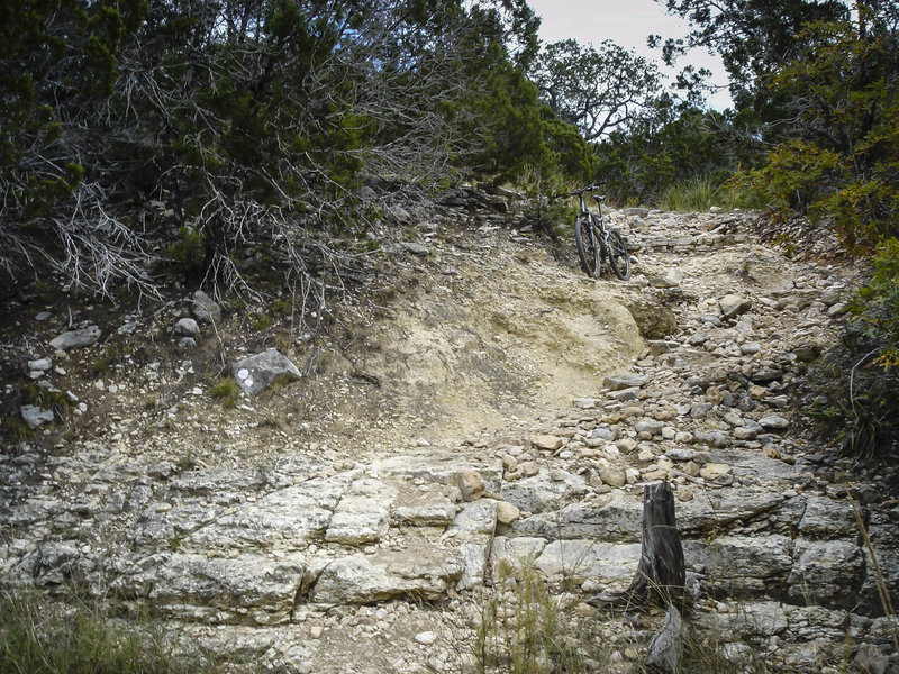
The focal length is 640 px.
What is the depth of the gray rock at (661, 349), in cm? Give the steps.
Edge pixels: (647, 345), (680, 345)
Actual size ≈ 36.9 cm
Size in pixels = 680 − 647 = 33 px
Distance from the camera = focal length × actual size / size in pixels = 640 × 36.9 / 33 = 715.6 cm
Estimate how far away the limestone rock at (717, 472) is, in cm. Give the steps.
Edge pixels: (699, 470), (730, 472)
Actual size ≈ 22.2 cm
Size in pixels = √((730 − 699)² + (472 − 470)²) = 31 px
Distance from the camera = focal length × actual size / size in pixels = 640 × 22.2 / 31 = 458.3 cm
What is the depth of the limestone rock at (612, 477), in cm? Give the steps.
Edge pixels: (599, 476), (626, 476)
Actual size ≈ 19.3 cm
Size in pixels = 626 − 599 = 27 px
Distance from the camera = focal length × actual size / size in pixels = 640 × 19.3 / 27 = 457.5 cm
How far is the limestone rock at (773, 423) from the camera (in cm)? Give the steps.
Edge pixels: (758, 421), (789, 423)
Actual size ≈ 25.4 cm
Size in pixels = √((789 − 758)² + (423 − 421)²) = 31 px
Distance from the camera = focal length × actual size / size in pixels = 640 × 25.4 / 31 = 524.4 cm
